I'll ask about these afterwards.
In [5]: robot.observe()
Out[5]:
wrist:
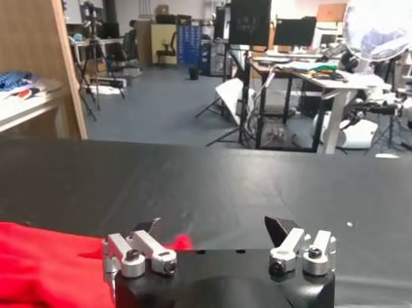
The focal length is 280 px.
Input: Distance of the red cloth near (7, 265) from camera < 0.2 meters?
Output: No
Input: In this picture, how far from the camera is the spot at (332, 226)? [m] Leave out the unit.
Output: 0.40
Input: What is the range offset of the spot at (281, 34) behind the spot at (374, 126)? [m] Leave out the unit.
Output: 0.99
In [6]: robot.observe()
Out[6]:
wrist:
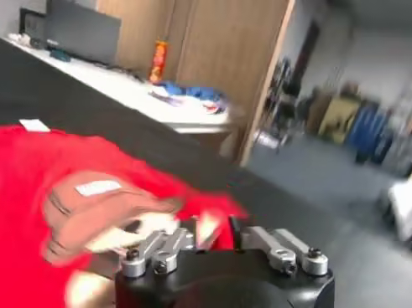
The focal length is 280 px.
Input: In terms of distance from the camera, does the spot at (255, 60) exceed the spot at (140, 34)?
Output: No
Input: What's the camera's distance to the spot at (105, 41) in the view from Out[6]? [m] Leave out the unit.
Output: 1.46
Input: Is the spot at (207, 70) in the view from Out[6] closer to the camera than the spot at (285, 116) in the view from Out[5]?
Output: Yes
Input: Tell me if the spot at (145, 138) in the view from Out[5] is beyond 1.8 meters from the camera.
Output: Yes
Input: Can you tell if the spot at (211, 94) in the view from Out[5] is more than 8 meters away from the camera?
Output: No
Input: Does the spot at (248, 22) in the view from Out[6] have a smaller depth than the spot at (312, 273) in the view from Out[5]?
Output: No
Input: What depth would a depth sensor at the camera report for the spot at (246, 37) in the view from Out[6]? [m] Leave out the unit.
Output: 1.35
